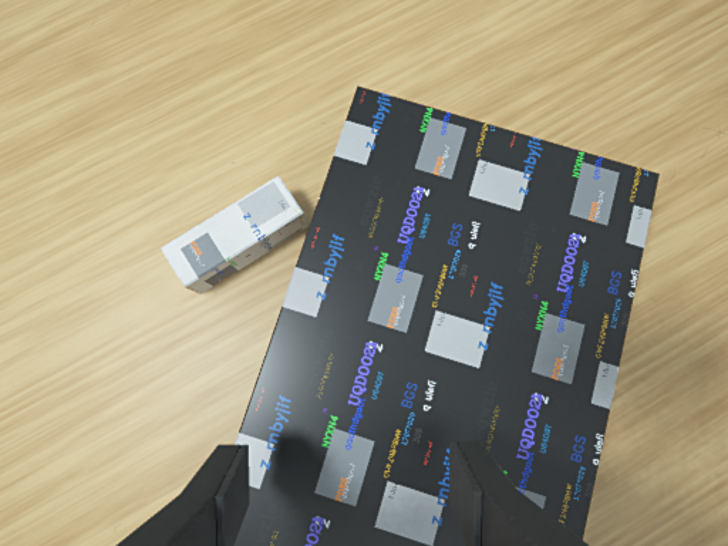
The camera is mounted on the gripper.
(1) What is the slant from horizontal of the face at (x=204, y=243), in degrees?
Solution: 0 degrees
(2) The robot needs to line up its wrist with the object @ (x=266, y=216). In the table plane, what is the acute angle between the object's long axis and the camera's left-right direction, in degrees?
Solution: 34 degrees
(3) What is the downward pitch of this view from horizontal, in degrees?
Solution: 80 degrees
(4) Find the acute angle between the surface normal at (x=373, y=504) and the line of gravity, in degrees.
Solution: 0 degrees
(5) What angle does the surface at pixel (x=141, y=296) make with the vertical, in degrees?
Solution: 90 degrees
